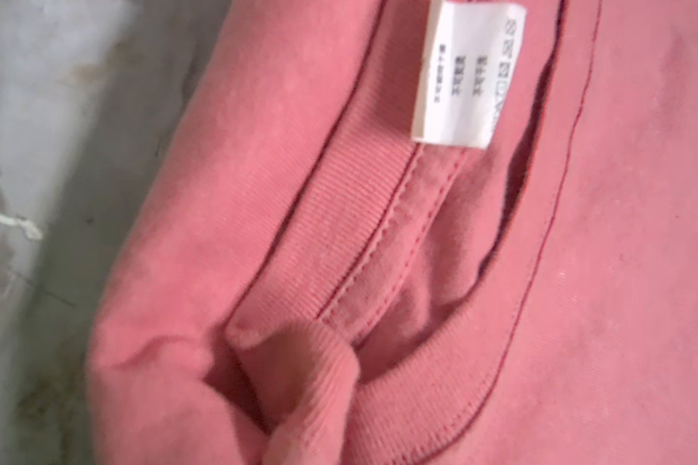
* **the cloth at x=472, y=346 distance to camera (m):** 0.103
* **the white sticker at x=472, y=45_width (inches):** 0.7
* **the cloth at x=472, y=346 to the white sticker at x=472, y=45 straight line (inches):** 2.3
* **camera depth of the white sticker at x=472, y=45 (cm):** 9.8
